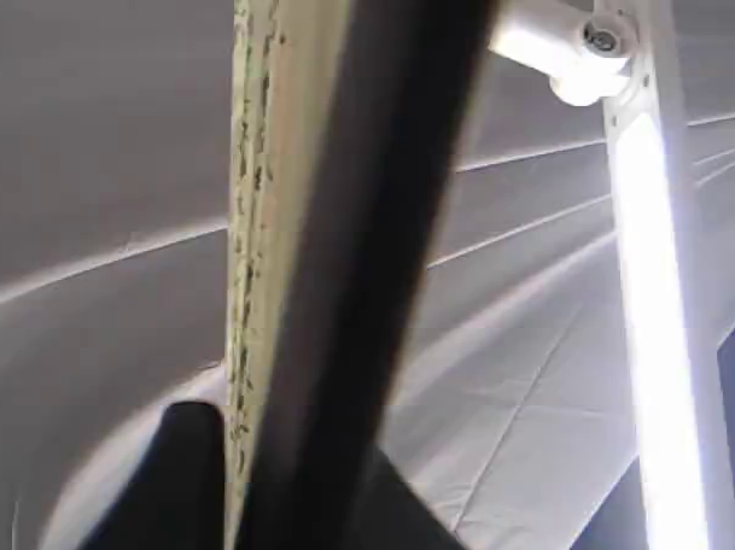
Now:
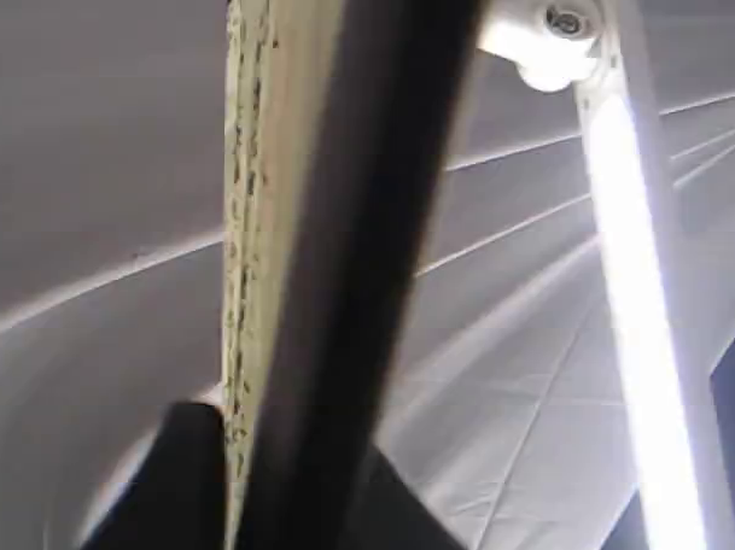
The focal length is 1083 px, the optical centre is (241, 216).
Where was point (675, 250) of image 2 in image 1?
[695, 268]
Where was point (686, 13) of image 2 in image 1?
[690, 33]
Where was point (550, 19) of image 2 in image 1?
[587, 36]
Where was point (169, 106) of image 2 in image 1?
[173, 92]
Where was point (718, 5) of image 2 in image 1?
[723, 26]
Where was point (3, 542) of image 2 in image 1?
out of view
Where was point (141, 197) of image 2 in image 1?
[139, 181]
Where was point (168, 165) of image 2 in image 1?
[168, 151]
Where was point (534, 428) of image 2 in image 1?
[512, 433]
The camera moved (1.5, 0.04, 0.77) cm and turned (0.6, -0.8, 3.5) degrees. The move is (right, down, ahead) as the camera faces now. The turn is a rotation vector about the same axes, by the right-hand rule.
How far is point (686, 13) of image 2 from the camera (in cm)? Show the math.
Match in image 1: (690, 33)
Lens distortion: small
Without the rotation = (690, 33) rotated by (-0.6, 0.8, -3.5) degrees = (695, 16)
Parallax in x = 695 − 686 = 9 px, too small to triangulate
Depth by eye ≈ 138.3 cm
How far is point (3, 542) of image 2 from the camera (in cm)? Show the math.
Match in image 1: out of view, so can't triangulate
Depth by eye ≈ 201.0 cm
